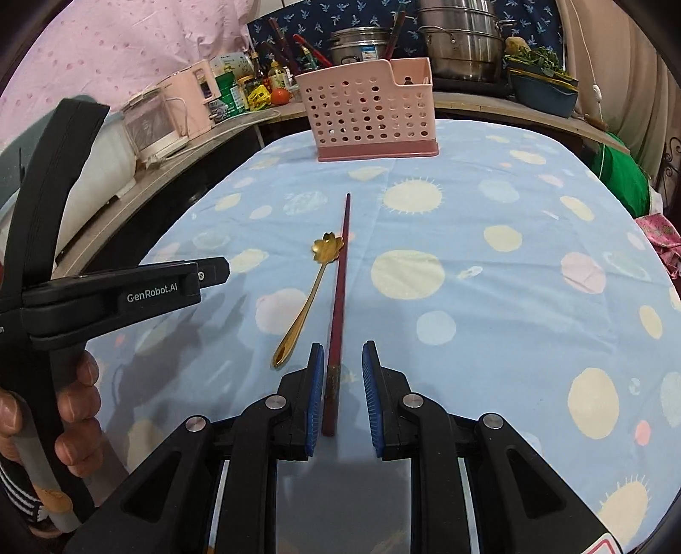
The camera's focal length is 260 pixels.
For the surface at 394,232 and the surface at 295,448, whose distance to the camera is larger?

the surface at 394,232

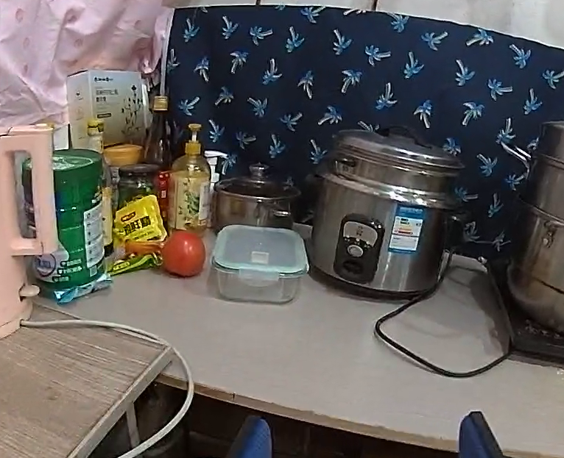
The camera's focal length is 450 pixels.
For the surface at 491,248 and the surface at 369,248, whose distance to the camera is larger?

the surface at 491,248

